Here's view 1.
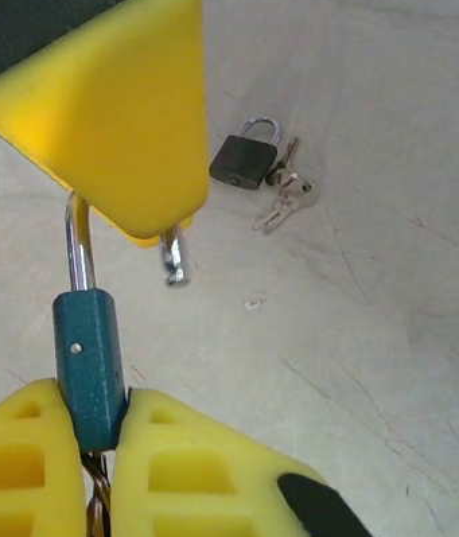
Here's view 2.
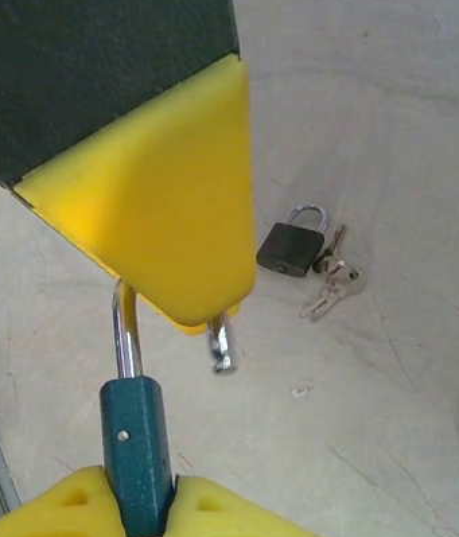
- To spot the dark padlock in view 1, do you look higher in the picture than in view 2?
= yes
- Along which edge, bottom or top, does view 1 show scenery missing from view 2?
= bottom
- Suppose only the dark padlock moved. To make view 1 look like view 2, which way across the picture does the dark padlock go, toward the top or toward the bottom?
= toward the bottom
